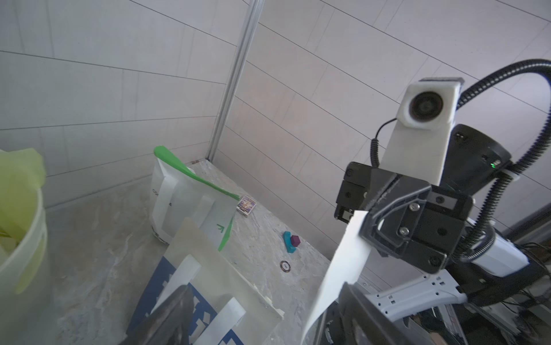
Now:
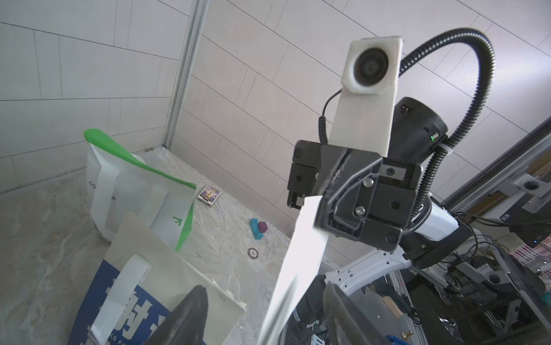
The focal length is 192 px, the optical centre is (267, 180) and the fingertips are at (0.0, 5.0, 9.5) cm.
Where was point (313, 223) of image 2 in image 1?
[357, 233]
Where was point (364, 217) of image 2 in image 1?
[407, 238]
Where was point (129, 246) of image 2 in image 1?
[185, 247]
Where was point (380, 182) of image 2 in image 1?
[428, 208]
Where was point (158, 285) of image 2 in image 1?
[205, 285]
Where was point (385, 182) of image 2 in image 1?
[433, 208]
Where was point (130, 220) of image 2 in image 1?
[188, 224]
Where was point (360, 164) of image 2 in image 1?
[407, 189]
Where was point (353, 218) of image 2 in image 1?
[396, 236]
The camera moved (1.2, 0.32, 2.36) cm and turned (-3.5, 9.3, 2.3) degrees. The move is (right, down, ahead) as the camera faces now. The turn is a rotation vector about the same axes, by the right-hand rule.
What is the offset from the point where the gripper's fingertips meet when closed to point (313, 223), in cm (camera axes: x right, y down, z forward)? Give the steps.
Same point in image 1: (357, 233)
Lens distortion: small
Without the rotation = (357, 233) rotated by (3.5, -9.3, -2.3) degrees = (322, 215)
Disparity in x = 322 − 313 = 9 px, too small to triangulate
Depth by eye ≈ 11.8 cm
Right of the camera = (x − centre x) × depth ÷ focal length = (313 − 267) × 11.8 ÷ 192 = 2.8 cm
Down from the camera = (y − centre y) × depth ÷ focal length = (223 − 180) × 11.8 ÷ 192 = 2.6 cm
From the fingertips = (right, down, depth) − fingertips = (2.8, 2.6, 11.8) − (0.0, 5.0, 9.5) = (2.8, -2.4, 2.3) cm
Between the fingers? no
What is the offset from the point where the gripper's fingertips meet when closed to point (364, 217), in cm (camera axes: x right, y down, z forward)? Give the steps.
Same point in image 1: (407, 238)
Lens distortion: small
Without the rotation = (407, 238) rotated by (3.5, -9.3, -2.3) degrees = (364, 216)
Disparity in y = 216 − 217 = -1 px, too small to triangulate
Depth by eye ≈ 16.3 cm
Right of the camera ≈ 8.2 cm
Down from the camera ≈ 2.9 cm
From the fingertips = (right, down, depth) − fingertips = (8.2, 2.9, 16.3) − (0.0, 5.0, 9.5) = (8.2, -2.1, 6.8) cm
Between the fingers? no
